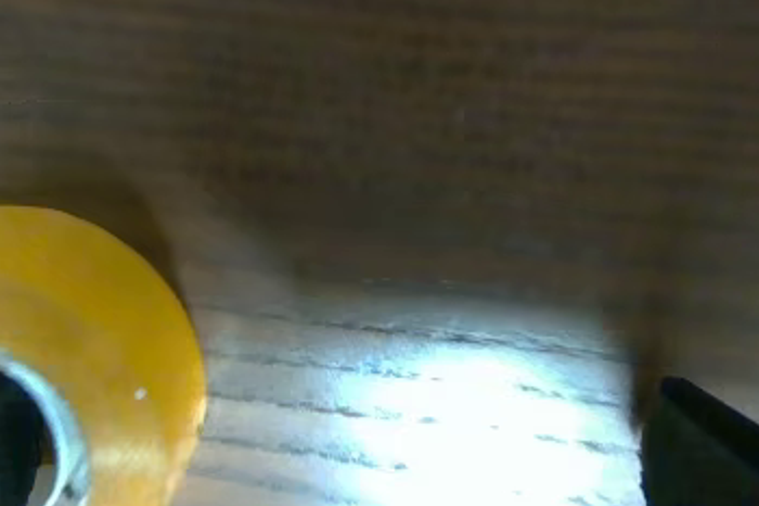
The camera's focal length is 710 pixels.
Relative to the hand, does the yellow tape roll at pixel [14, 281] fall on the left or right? left
